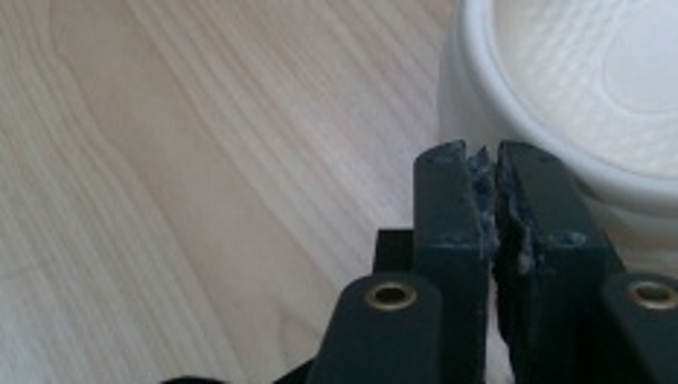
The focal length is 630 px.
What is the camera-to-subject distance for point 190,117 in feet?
0.545

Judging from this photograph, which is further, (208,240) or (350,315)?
(208,240)

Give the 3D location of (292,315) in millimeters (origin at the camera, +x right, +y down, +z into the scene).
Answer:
(-9, 27, 141)

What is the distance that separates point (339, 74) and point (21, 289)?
8.8 centimetres

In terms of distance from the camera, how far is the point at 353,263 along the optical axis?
0.144m

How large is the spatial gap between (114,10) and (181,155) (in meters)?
0.053

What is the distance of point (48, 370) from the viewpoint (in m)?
0.145

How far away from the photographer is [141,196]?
0.521ft

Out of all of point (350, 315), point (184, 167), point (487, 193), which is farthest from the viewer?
point (184, 167)

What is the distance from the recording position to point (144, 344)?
0.473 feet

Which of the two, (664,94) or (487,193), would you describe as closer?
(487,193)

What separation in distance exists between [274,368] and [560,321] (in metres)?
0.078

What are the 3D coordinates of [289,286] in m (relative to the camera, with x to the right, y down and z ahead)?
(-0.010, 0.021, 0.144)

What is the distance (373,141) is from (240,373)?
6.1 centimetres

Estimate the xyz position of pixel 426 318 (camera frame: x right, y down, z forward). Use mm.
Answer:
(9, 13, 67)

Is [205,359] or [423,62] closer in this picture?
[205,359]

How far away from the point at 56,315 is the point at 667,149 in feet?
0.460

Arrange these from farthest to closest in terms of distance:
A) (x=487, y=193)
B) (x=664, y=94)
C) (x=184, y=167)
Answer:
1. (x=184, y=167)
2. (x=664, y=94)
3. (x=487, y=193)

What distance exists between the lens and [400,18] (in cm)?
16.9

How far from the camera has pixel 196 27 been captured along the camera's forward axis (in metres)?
0.177

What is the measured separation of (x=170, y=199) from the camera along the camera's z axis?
0.517ft

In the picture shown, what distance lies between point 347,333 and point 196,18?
13.4 cm

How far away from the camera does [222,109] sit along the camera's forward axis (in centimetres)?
16.6
